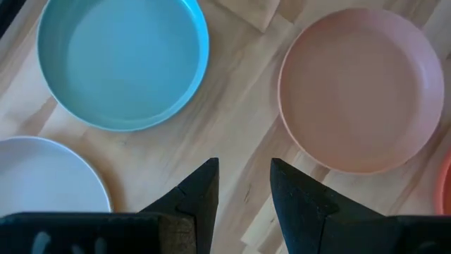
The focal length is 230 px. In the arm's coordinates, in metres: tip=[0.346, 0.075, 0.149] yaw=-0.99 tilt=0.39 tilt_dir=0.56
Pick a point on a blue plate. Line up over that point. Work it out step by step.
Blue plate: pixel (122, 48)
Going straight down, the gripper lands at: (234, 151)
Gap right in the picture ≈ -0.130 m
Gap up in the picture ≈ 0.120 m
Picture right, in the arm's axes = (cos(yaw), sin(yaw)) = (cos(-0.99), sin(-0.99)) = (0.549, -0.836)
Picture up, in the arm's axes = (-sin(yaw), cos(yaw)) = (0.836, 0.549)
Move = gap right * picture right + gap up * picture up = -0.130 * (0.549, -0.836) + 0.120 * (0.836, 0.549) = (0.029, 0.175) m
Target = tip + move = (0.346, 0.075) + (0.029, 0.175) = (0.375, 0.250) m
Length of the move = sqrt(0.029^2 + 0.175^2) = 0.177 m
Lined up before moving (within 0.02 m)? 0.177 >= 0.02, so no
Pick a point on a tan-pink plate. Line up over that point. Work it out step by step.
Tan-pink plate: pixel (361, 78)
Going straight down, the gripper lands at: (234, 151)
Gap right in the picture ≈ 0.151 m
Gap up in the picture ≈ 0.085 m
Picture right, in the arm's axes = (cos(yaw), sin(yaw)) = (cos(-0.99), sin(-0.99)) = (0.549, -0.836)
Picture up, in the arm's axes = (-sin(yaw), cos(yaw)) = (0.836, 0.549)
Move = gap right * picture right + gap up * picture up = 0.151 * (0.549, -0.836) + 0.085 * (0.836, 0.549) = (0.154, -0.080) m
Target = tip + move = (0.346, 0.075) + (0.154, -0.080) = (0.500, -0.005) m
Length of the move = sqrt(0.154^2 + (-0.080)^2) = 0.174 m
Lined up before moving (within 0.02 m)? 0.174 >= 0.02, so no
